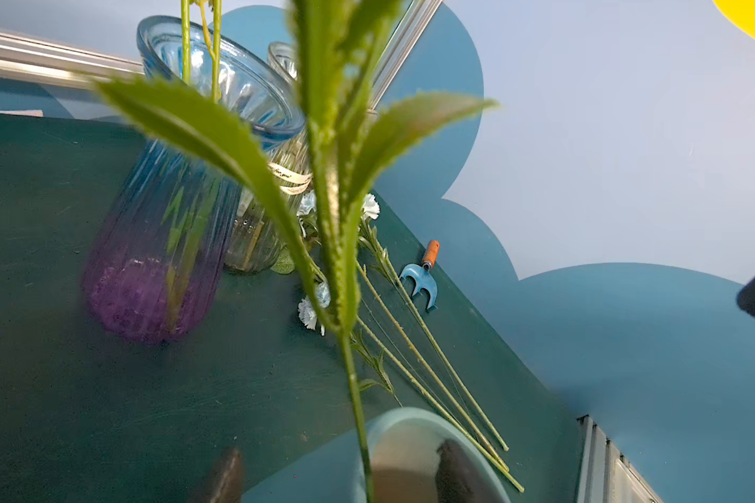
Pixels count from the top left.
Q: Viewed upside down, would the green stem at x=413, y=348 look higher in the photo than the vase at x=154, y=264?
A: yes
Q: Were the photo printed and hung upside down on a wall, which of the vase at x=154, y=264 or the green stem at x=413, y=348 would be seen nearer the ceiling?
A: the green stem
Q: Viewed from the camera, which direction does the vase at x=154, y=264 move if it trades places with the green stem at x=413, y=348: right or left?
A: right
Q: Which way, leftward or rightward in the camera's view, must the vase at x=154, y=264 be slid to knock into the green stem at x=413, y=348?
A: rightward
